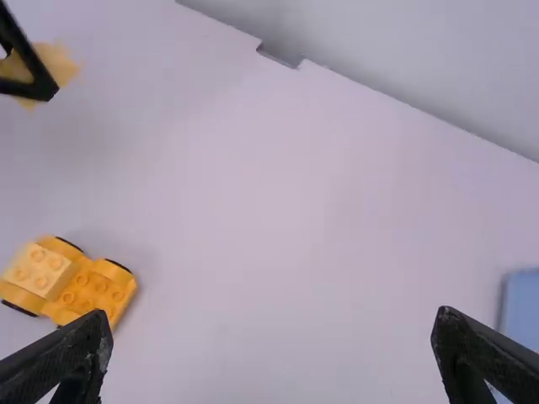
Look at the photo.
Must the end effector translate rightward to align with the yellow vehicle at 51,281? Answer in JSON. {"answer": false}
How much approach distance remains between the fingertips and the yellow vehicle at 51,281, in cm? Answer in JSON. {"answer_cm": 12.3}
